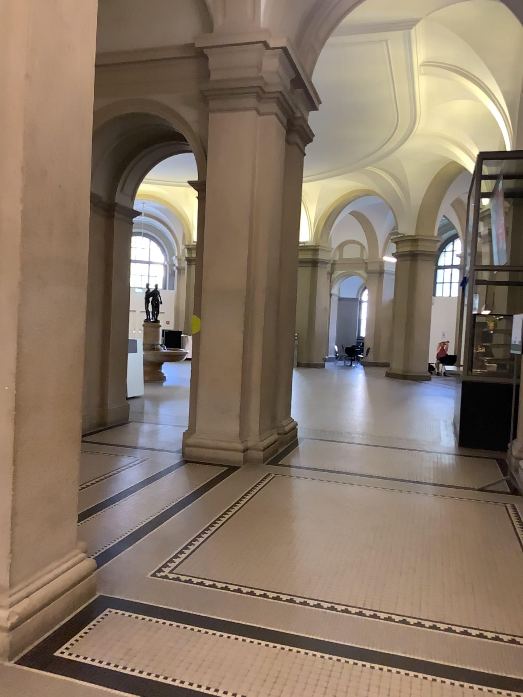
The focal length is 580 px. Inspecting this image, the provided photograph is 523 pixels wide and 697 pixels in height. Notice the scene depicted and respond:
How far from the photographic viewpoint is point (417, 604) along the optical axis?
334 centimetres

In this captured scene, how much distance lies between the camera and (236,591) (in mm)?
3379

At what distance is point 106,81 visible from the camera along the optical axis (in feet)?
10.8

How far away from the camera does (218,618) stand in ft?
10.1

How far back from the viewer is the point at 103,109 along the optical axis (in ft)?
11.0

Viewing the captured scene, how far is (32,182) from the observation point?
278 centimetres

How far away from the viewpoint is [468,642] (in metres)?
2.96

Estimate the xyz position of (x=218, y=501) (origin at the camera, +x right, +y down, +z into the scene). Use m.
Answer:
(-0.36, 1.37, 4.97)

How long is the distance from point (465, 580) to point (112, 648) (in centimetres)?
224

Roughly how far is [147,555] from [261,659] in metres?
1.33

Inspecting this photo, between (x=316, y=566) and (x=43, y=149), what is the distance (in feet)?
9.66

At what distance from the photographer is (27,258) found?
2717mm

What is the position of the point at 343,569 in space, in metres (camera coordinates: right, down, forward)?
(0.54, 1.48, 3.76)

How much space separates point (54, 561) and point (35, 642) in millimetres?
389

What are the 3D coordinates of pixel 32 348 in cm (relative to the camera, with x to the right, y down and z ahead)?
(-108, 4, 275)

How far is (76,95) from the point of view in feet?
9.58
